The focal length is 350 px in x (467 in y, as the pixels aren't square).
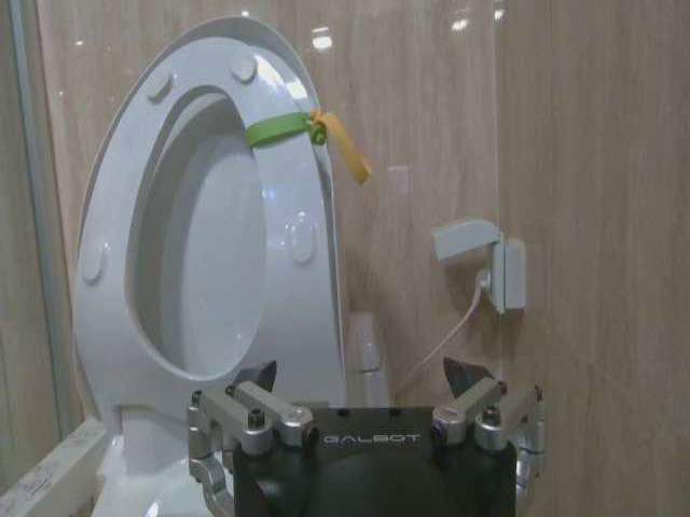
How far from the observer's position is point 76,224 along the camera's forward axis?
2.893 feet

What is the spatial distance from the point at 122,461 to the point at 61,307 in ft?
1.815

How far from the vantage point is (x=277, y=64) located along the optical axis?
48.3 cm

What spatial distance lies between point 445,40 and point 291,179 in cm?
50.9

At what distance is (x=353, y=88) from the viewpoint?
78.4 centimetres

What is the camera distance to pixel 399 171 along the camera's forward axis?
0.784 m

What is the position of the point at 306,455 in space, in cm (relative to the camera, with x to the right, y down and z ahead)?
(-1.5, 5.4, 12.9)

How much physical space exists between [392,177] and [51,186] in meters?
0.849

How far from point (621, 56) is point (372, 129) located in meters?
0.499

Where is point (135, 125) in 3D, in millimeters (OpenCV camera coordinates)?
(-303, -146, 498)

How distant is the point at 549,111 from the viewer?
1.639ft

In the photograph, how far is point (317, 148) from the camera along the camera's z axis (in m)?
0.449

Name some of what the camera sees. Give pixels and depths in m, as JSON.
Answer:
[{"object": "lid", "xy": [211, 259], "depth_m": 0.532}]

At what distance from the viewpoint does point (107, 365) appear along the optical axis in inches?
18.81

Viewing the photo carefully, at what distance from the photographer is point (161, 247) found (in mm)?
514

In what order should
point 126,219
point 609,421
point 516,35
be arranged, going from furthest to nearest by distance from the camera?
point 516,35
point 126,219
point 609,421

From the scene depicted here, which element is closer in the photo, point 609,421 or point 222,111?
point 609,421

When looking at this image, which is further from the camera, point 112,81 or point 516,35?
point 112,81
